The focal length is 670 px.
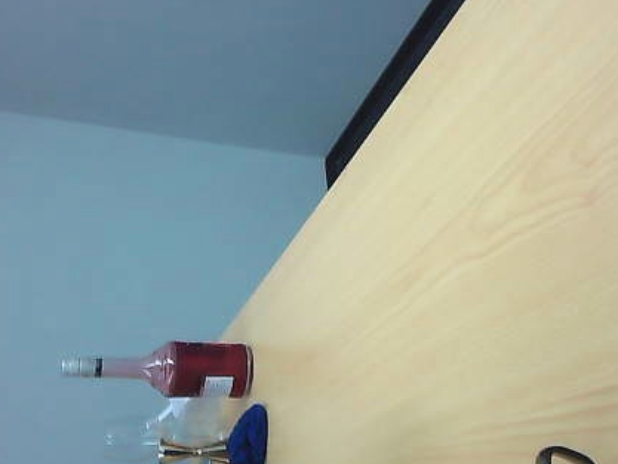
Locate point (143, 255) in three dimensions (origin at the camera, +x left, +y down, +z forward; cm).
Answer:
(54.4, 7.9, 222.5)

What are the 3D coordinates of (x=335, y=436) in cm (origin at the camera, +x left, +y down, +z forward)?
(-3.0, 22.7, 73.7)

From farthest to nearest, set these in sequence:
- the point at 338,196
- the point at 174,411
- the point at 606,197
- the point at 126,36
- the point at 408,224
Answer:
the point at 126,36
the point at 174,411
the point at 338,196
the point at 408,224
the point at 606,197

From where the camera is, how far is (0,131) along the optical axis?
227.8 cm

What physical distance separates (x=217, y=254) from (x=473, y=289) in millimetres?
1856

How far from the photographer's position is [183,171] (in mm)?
2440

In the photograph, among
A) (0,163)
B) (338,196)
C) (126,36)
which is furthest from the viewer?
(0,163)

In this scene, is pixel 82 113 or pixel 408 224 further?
pixel 82 113

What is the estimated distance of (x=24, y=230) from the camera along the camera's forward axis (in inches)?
83.96

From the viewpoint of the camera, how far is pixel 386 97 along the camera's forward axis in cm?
234.1

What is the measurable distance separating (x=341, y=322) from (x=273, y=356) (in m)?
0.255

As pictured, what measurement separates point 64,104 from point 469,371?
209.0cm

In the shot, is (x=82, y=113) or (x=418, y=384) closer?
(x=418, y=384)

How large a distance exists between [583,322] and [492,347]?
92 mm

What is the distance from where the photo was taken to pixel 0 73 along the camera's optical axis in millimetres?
2156

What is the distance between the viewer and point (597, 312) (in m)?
0.392

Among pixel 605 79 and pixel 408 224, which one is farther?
pixel 408 224

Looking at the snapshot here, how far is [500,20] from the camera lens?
0.521m

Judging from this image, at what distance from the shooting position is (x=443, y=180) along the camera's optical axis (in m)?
0.576

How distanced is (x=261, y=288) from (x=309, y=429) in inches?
12.18

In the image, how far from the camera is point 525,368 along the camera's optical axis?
448 mm

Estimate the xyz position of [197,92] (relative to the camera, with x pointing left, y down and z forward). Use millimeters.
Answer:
(372, -466, 2299)

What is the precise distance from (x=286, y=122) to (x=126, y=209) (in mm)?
649
